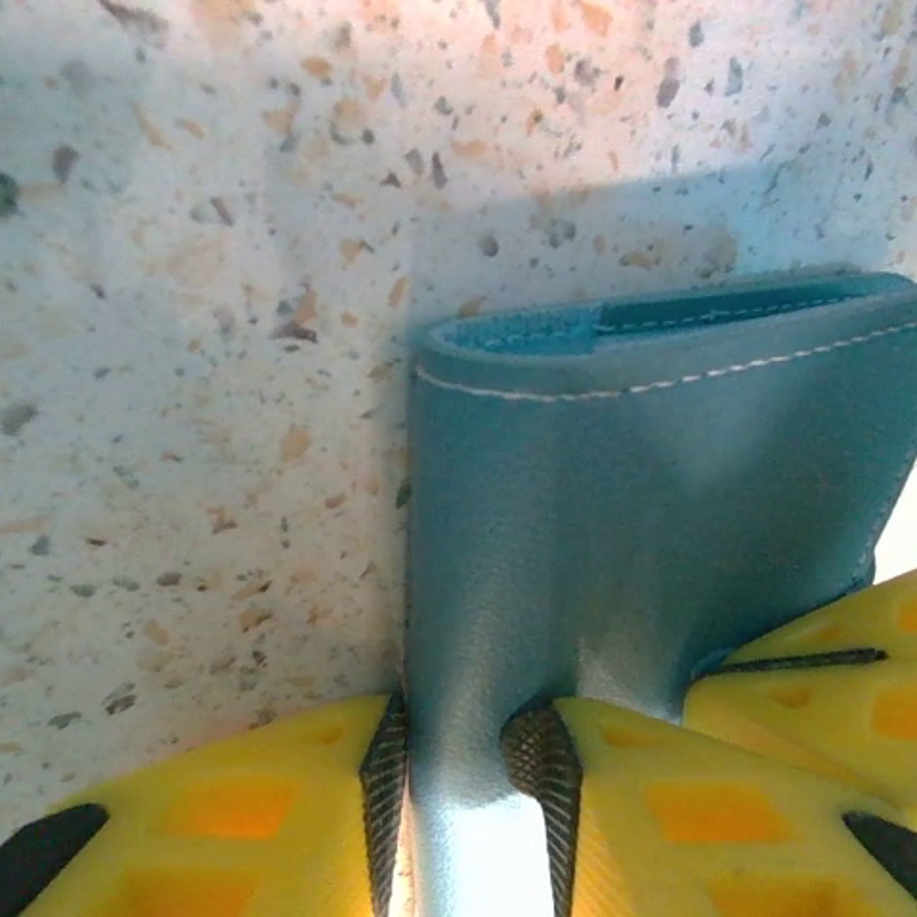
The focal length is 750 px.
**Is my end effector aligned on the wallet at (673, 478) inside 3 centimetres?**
no

